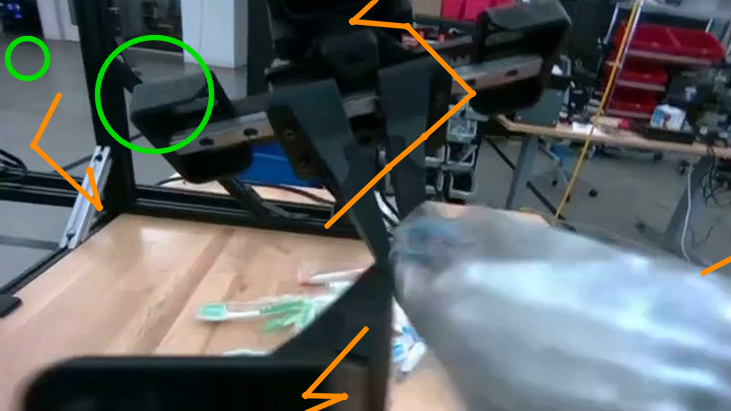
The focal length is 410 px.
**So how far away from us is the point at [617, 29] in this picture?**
approximately 4.43 metres

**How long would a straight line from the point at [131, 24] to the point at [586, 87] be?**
approximately 5.40 metres

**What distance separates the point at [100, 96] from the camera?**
approximately 0.57 metres

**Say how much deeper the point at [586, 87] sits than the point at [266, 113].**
approximately 2.38 metres

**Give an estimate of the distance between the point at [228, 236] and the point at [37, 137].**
approximately 3.37 metres

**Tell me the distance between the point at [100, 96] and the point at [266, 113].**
approximately 0.54 metres

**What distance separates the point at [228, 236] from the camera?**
approximately 0.61 metres

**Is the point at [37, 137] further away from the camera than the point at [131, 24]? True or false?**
false

